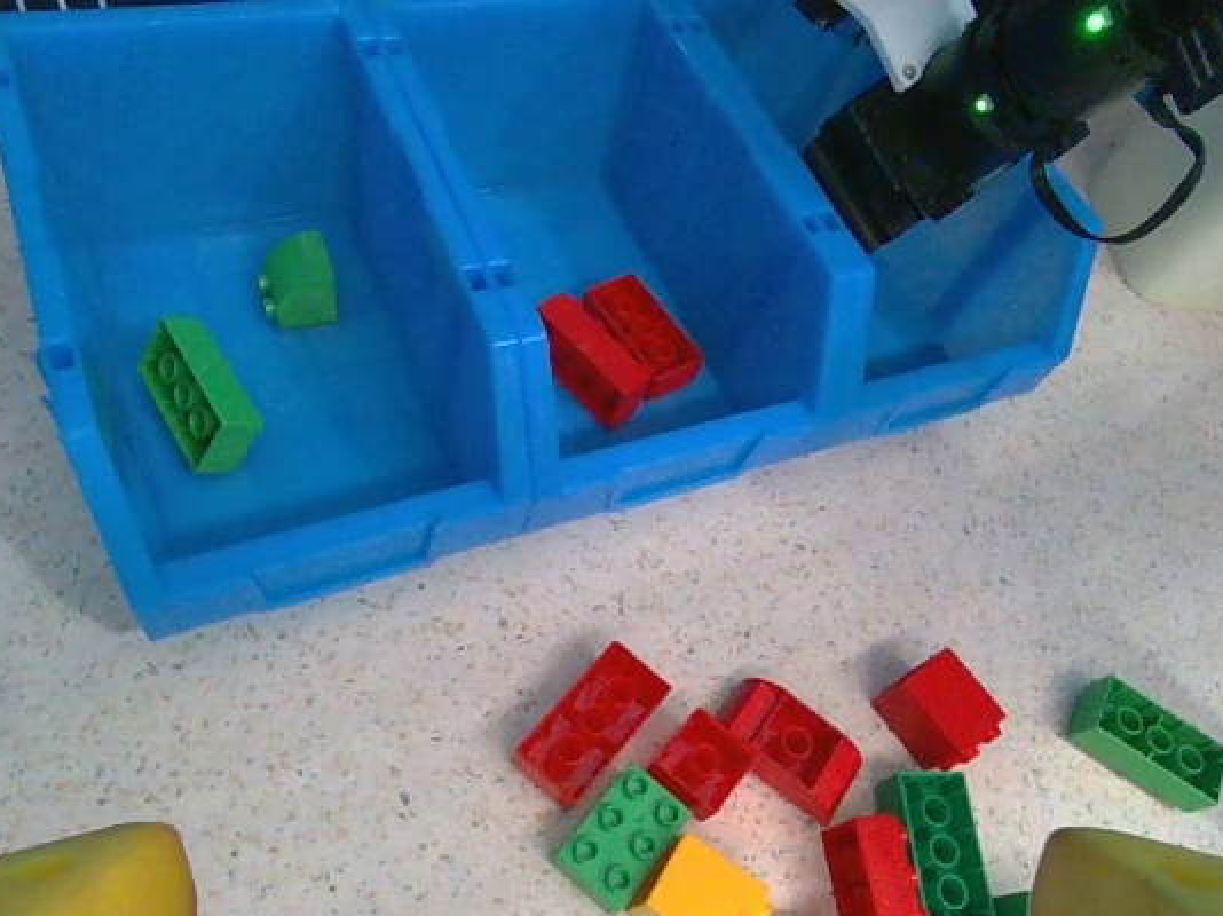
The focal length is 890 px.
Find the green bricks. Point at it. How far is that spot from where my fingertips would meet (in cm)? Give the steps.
Where the fingertips would meet: pixel (607, 875), depth ≈ 9.3 cm
Green bricks: pixel (202, 395), depth ≈ 37.8 cm
Forward = object depth − fingertip depth = 37.8 − 9.3 = 28.5 cm
Right of the fingertips ≈ -16.8 cm
Down from the fingertips ≈ -9.9 cm
Distance = √(forward² + right² + down²) = √(28.5² + (-16.8)² + (-9.9)²) = 34.5 cm
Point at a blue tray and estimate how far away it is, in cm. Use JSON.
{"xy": [321, 562], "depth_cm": 33.8}
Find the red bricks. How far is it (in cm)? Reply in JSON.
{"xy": [619, 349], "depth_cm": 43.1}
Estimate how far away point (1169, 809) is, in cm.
41.7
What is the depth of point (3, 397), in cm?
39.2
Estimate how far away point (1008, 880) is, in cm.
38.5
